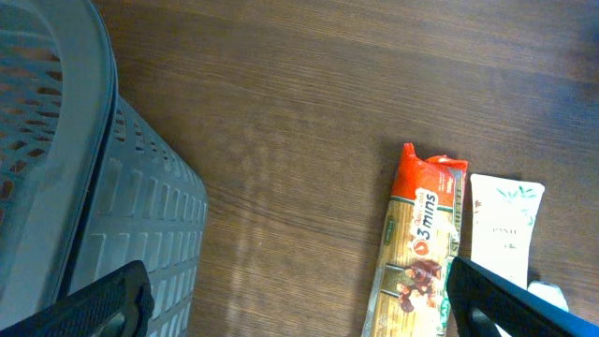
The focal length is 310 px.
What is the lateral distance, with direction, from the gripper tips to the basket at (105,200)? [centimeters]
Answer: 9.6 to the left
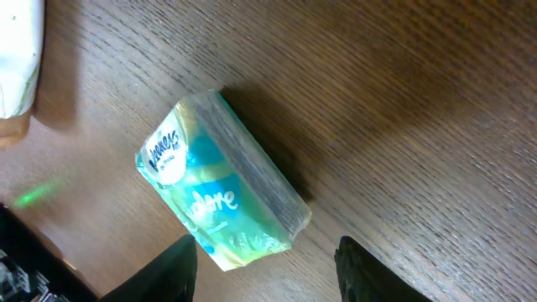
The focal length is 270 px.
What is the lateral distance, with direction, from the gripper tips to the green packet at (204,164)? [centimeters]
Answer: 2.4 to the left
